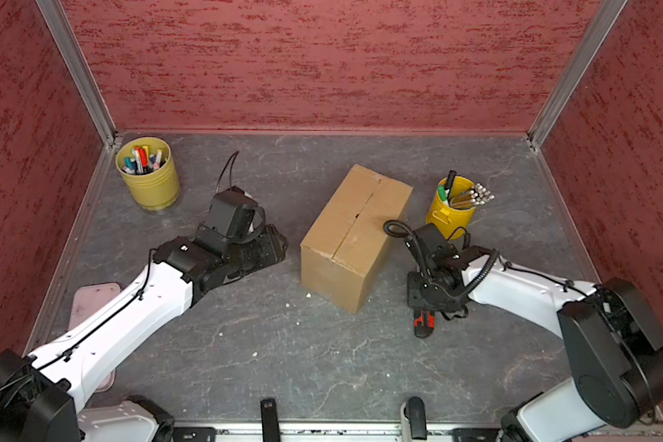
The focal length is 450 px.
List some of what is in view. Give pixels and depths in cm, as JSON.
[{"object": "grey black clamp handle", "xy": [413, 410], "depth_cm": 75.0}]
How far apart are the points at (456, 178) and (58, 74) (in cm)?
93.4
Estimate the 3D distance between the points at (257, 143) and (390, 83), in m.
0.382
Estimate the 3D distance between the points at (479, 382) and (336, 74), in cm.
73.4
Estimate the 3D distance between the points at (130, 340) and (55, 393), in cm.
9.2
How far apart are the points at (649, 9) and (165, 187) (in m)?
1.050
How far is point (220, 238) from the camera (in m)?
0.627
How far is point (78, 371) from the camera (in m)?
0.433
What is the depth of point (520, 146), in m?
1.208
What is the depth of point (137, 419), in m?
0.619
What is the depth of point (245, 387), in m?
0.825
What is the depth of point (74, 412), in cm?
41.4
